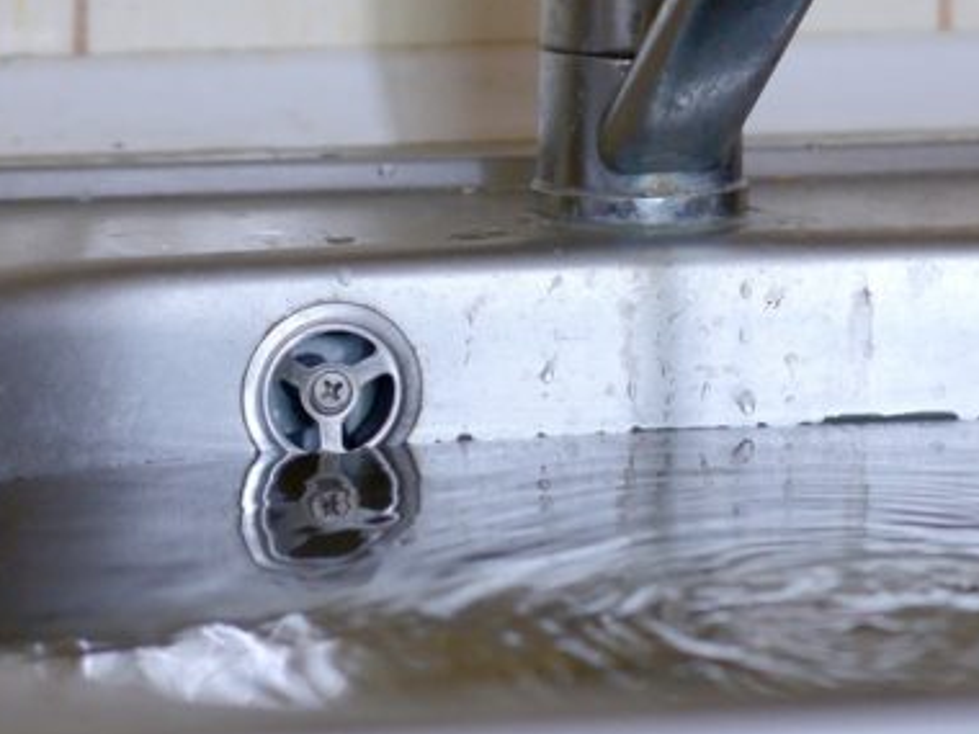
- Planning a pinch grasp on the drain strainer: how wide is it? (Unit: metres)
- 0.043 metres
